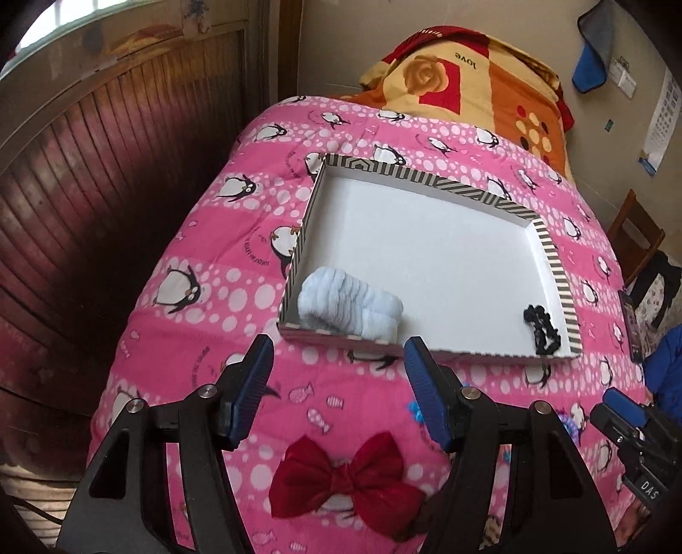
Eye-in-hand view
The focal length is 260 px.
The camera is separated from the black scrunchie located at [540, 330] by 0.22 m.
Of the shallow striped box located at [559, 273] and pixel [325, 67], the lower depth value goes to the shallow striped box located at [559, 273].
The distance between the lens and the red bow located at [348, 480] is 0.14 m.
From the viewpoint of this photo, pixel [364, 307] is 0.20 m away.
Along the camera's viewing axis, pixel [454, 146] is 0.39 m out.
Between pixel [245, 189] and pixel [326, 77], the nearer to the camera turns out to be pixel [245, 189].
